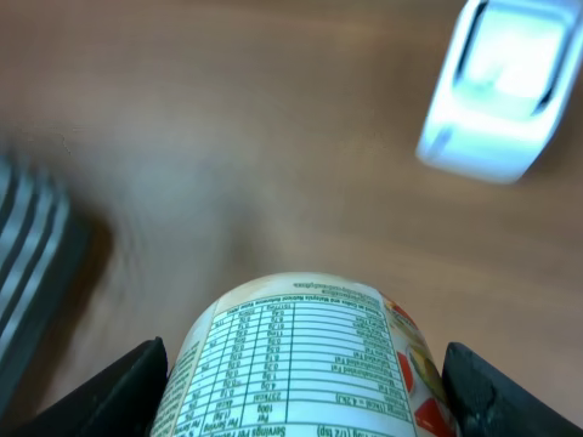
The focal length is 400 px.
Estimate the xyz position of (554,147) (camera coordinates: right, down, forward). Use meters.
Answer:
(0.234, -0.063, 0.339)

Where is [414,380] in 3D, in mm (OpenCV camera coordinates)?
(24, 32, 76)

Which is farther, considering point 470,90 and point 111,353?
point 111,353

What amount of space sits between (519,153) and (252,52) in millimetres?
279

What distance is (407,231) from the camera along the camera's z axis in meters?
0.339

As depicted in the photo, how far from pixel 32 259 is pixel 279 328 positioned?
11.90 inches

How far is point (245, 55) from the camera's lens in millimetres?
418

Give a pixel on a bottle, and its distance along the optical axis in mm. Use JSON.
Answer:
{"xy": [289, 340], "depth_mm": 77}

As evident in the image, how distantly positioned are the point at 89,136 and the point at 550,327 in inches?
18.33

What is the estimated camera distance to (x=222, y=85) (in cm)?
41.2

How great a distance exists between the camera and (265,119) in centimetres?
39.3

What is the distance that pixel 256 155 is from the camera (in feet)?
1.255

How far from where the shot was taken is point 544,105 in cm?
28.3

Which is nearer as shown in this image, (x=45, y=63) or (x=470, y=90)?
(x=470, y=90)

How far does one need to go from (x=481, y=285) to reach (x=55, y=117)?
0.459 m

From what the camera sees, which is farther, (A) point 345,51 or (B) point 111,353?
(A) point 345,51

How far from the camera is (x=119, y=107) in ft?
1.392

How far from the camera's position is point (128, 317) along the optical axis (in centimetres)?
35.6
